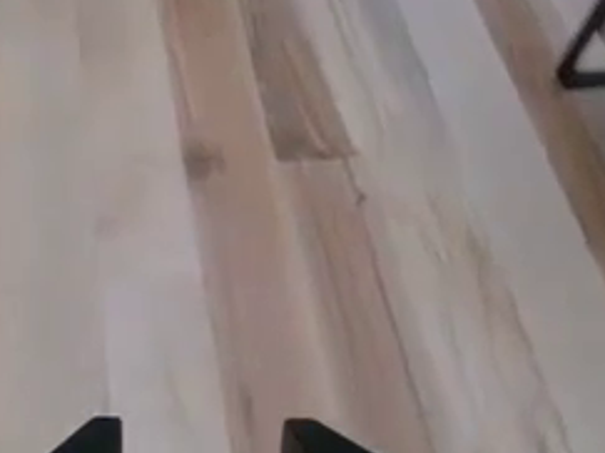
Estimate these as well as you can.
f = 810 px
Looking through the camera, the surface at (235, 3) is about 45.2 cm away.
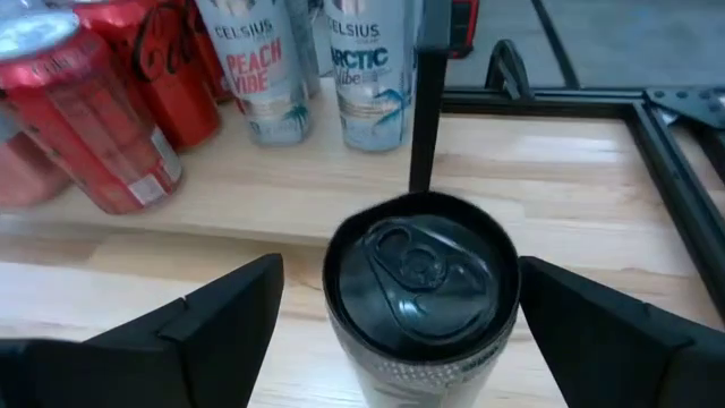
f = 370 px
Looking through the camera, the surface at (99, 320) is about 27.4 cm away.
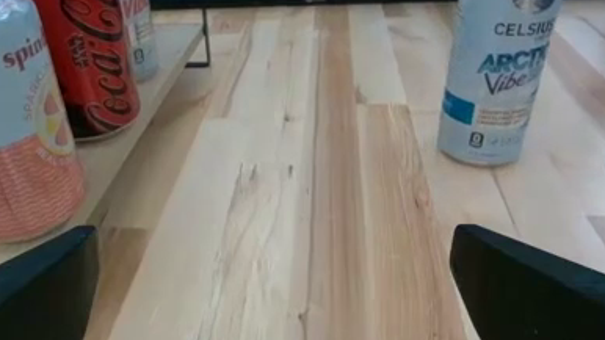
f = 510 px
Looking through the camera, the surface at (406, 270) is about 30.9 cm away.
